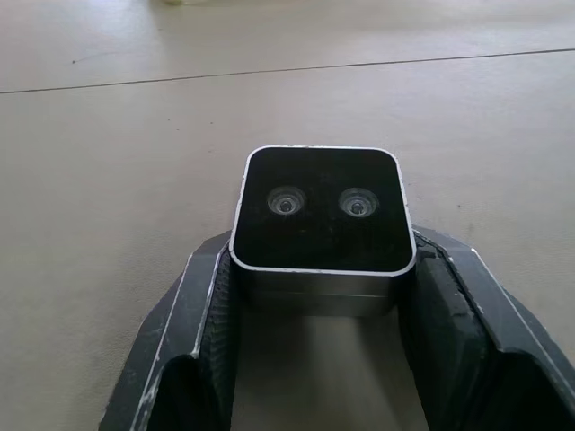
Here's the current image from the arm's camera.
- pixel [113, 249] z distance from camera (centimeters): 10.7
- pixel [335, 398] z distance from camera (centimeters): 8.1
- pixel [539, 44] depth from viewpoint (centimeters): 19.2
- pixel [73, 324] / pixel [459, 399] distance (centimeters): 9.0
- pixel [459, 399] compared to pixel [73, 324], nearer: pixel [459, 399]
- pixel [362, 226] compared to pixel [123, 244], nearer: pixel [362, 226]
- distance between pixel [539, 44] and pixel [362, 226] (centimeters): 18.9
